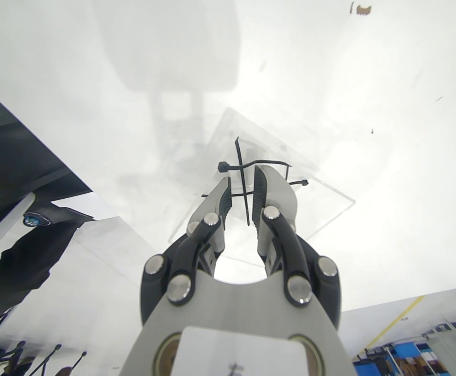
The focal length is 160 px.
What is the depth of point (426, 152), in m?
0.14
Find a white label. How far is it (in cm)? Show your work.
Location: (205, 351)
Endpoints: (177, 351), (305, 351)
Size in pixels = 305 − 177 = 128 px
Actual size ≈ 3.5 cm
Depth = focal length × actual size ÷ size in pixels = 160 × 3.5 ÷ 128 = 4.4 cm
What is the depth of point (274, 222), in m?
0.08
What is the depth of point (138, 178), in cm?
13.1
